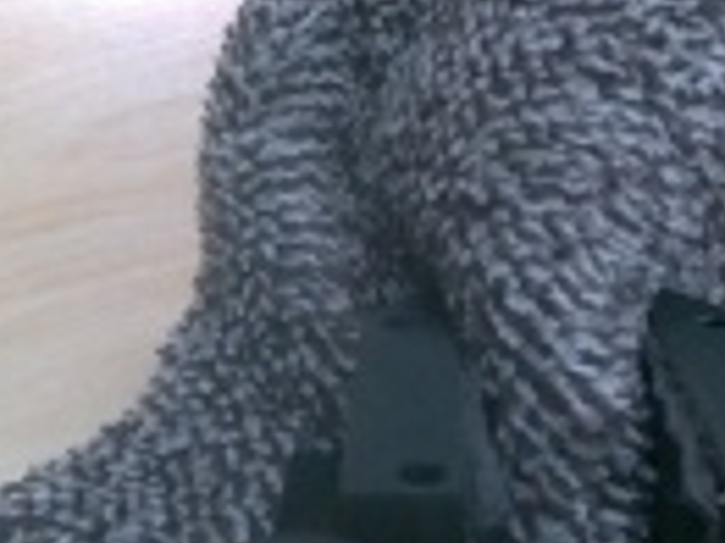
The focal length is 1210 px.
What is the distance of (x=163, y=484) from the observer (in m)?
0.10

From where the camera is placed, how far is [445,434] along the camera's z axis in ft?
0.25

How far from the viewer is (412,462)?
7.4cm

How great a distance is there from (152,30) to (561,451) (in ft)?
0.51

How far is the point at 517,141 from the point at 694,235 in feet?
0.05

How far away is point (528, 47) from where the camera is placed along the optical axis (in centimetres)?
9.2

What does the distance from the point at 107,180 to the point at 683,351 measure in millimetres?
134

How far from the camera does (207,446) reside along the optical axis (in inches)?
3.87

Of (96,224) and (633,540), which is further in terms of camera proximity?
(96,224)

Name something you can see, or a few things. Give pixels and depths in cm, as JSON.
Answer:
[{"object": "grey towel", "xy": [700, 69], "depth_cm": 9.3}]

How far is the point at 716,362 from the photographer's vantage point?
8.3 cm

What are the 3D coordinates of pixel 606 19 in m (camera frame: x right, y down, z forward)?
(0.019, -0.019, 0.092)

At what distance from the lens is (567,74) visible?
0.300 feet

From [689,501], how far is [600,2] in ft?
0.13

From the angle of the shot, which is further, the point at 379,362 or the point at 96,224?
the point at 96,224

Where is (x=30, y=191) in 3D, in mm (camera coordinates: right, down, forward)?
(-53, -13, 196)

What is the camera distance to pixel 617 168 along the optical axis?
0.296 ft
